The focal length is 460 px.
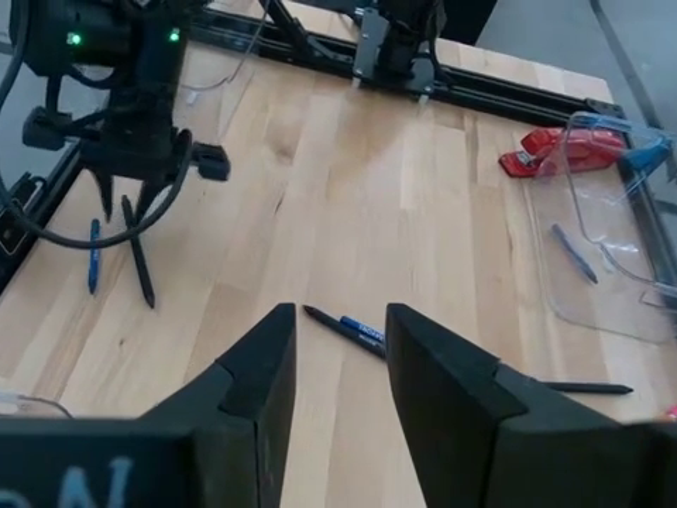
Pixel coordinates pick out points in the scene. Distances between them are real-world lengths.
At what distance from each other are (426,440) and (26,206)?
0.484 meters

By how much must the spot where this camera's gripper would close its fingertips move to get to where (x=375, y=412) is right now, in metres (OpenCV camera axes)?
(0.034, 0.127, 0.317)

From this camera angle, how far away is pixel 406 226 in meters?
0.567

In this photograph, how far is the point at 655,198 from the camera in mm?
670

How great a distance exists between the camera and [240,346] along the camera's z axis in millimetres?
82

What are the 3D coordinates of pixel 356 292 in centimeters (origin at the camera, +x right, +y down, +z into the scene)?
(1.7, 4.1, 49.6)

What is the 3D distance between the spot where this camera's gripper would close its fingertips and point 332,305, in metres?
0.372

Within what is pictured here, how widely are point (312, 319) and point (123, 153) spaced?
0.236 meters

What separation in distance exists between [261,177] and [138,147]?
210mm

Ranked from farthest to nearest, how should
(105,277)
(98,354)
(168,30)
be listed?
1. (105,277)
2. (98,354)
3. (168,30)

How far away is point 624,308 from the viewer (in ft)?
1.869

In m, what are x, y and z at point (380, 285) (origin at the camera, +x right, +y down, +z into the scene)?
(0.044, 0.034, 0.508)

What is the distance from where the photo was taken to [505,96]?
2.487 ft

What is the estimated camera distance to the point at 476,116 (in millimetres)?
730

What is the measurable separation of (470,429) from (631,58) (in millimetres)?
3471

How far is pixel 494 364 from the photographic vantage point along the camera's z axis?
79 mm

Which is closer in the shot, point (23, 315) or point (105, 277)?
point (23, 315)

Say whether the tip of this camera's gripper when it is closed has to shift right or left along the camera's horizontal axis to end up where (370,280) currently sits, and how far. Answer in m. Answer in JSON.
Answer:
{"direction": "right", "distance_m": 0.034}

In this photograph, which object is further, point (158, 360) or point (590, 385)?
point (590, 385)

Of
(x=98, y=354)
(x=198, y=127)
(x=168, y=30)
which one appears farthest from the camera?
(x=198, y=127)

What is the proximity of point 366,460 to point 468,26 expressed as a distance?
2.458m

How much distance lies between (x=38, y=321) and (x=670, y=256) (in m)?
0.726

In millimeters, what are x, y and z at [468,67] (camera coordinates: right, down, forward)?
(218, -315, 796)

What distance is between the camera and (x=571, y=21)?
300.4cm

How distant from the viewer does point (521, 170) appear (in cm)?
66.2

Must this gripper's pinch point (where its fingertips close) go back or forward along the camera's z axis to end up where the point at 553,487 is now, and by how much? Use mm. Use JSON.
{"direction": "back", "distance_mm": 59}

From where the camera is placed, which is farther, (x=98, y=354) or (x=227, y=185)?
(x=227, y=185)
